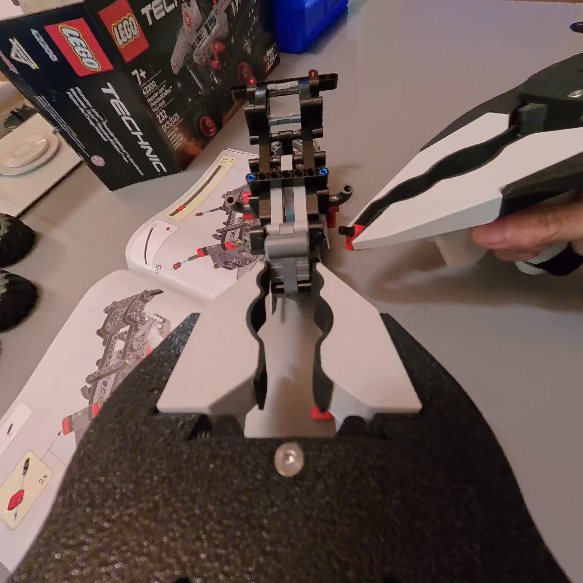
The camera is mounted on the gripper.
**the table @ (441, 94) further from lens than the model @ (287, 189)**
yep

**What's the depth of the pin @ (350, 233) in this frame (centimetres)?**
The camera is separated from the pin @ (350, 233) by 13.9 centimetres.

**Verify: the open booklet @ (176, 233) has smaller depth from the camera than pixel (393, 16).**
yep

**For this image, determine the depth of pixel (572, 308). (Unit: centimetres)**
In camera coordinates, pixel (572, 308) has a depth of 18.3 centimetres.

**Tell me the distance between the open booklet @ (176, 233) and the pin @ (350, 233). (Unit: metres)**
Measured in 3D, the distance from the open booklet @ (176, 233) to the pin @ (350, 233) is 0.173 metres.

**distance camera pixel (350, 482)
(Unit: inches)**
Relative to the camera, pixel (350, 482) sits at a depth of 1.8 inches.

